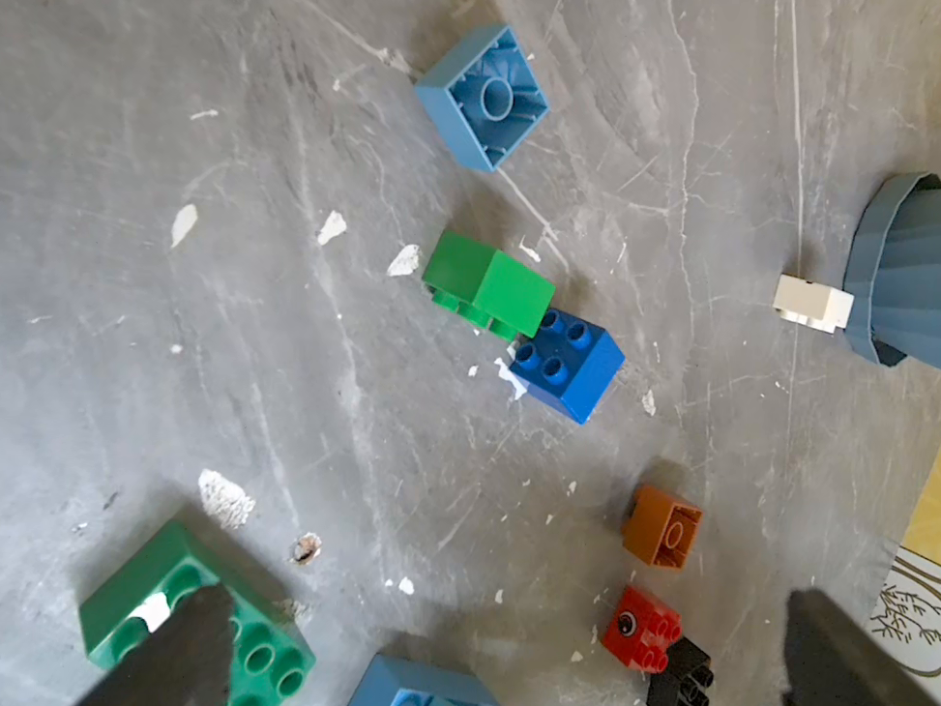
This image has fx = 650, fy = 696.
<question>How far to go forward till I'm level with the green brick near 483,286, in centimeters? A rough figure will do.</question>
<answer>12</answer>
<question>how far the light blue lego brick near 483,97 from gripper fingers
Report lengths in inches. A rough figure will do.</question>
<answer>6</answer>
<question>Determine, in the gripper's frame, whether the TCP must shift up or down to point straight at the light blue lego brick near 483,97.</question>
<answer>up</answer>
